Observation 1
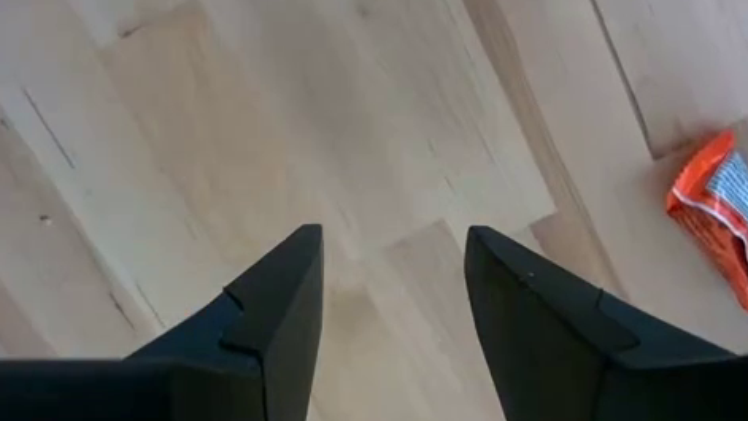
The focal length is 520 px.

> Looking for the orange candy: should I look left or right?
right
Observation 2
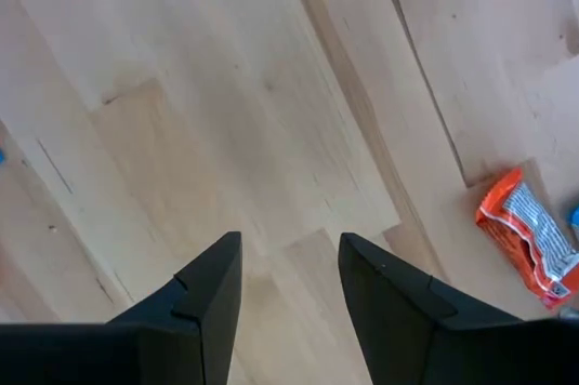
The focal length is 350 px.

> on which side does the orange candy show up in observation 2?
right
